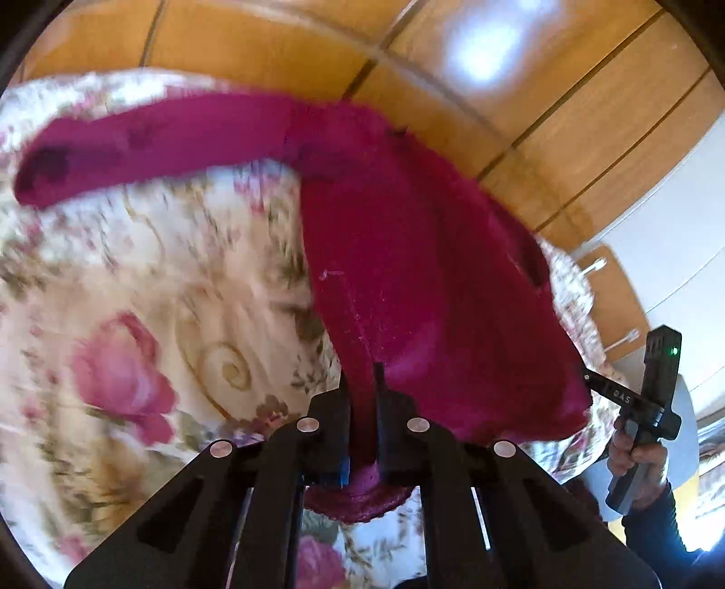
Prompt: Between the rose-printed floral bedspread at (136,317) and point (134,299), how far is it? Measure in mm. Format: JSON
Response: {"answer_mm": 12}

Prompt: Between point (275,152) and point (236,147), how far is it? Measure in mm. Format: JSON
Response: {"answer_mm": 43}

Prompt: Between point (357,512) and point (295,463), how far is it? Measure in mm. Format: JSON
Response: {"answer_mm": 54}

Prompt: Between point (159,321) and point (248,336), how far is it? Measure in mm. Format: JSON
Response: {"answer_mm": 54}

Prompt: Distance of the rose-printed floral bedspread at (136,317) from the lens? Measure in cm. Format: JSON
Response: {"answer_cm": 11.7}

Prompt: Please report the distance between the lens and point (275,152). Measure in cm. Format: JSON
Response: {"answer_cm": 24.0}

